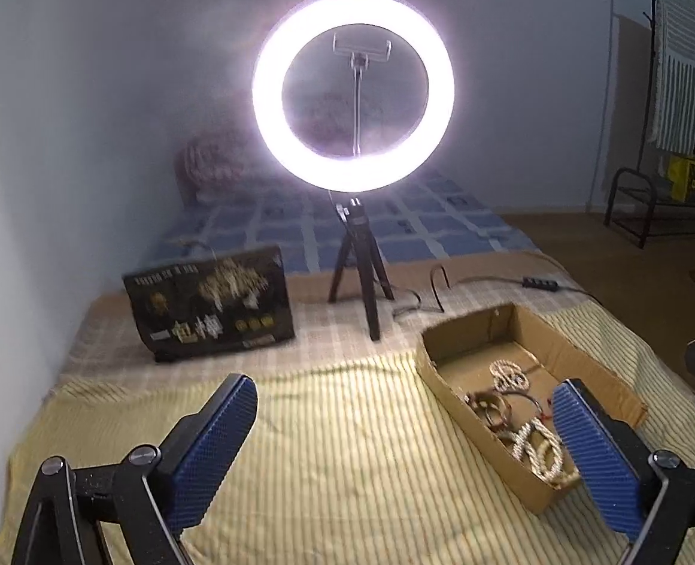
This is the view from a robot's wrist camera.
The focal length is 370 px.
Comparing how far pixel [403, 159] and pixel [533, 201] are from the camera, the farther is pixel [533, 201].
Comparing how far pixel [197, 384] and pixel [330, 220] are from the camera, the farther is pixel [330, 220].
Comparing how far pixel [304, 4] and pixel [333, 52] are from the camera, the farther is pixel [333, 52].
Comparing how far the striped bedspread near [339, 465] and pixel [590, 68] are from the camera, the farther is pixel [590, 68].
